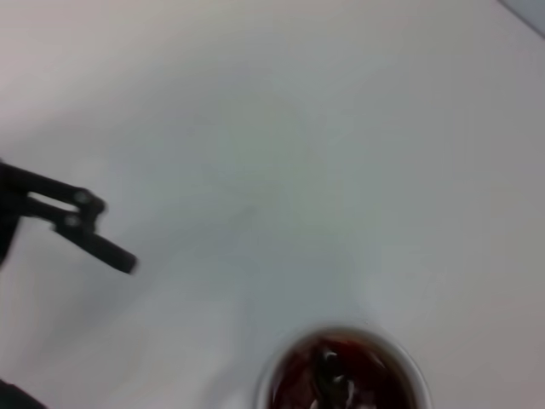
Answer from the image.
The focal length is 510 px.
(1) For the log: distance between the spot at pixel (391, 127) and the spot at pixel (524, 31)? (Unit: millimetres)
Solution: 138 millimeters
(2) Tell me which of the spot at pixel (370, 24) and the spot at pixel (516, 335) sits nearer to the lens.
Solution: The spot at pixel (516, 335)
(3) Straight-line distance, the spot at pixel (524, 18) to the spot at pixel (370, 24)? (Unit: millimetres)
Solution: 121 millimeters
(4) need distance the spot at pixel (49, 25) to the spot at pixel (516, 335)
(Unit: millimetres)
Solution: 427 millimeters
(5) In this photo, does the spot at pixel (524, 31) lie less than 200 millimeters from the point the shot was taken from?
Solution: No
